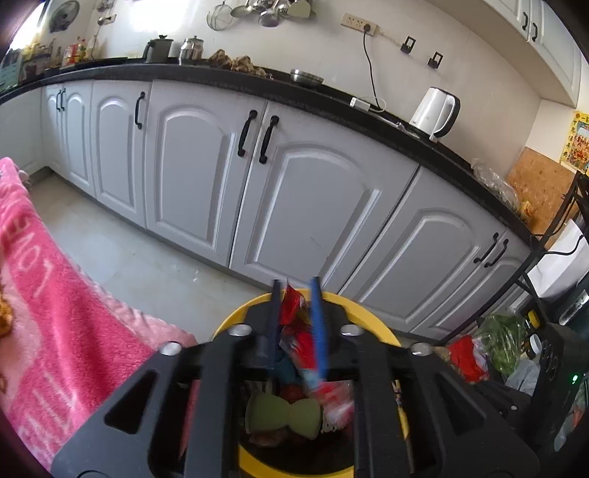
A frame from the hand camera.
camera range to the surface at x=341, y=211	588 millimetres
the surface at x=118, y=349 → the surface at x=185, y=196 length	628 millimetres
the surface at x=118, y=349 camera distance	127 millimetres
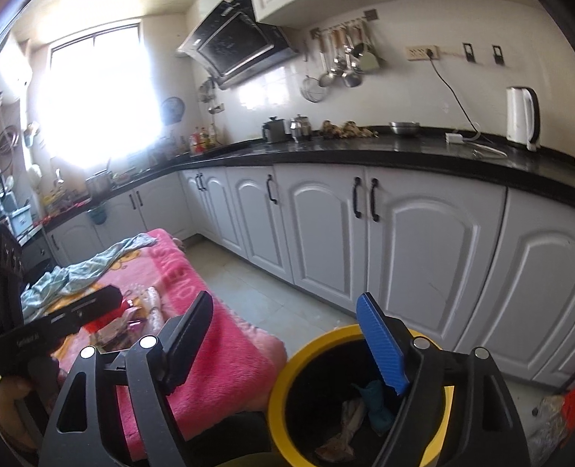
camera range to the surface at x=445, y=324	573 millimetres
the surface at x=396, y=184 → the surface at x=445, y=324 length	476 millimetres
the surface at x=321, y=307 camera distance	1095 millimetres
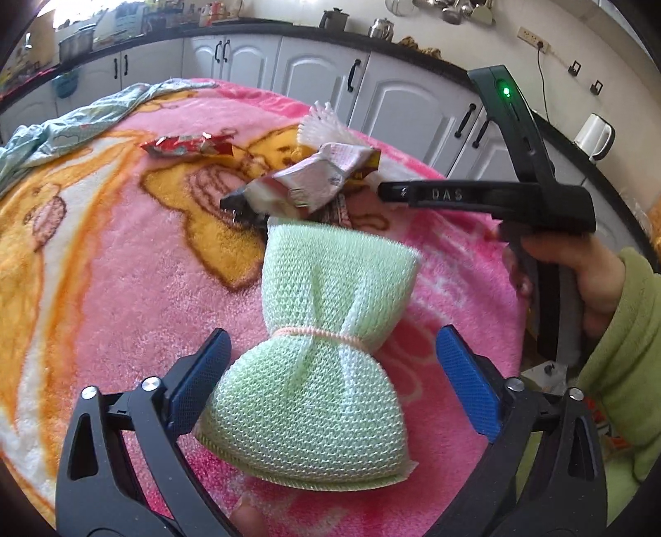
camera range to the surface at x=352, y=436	70 millimetres
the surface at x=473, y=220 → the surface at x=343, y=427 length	255 millimetres
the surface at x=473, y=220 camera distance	248 millimetres
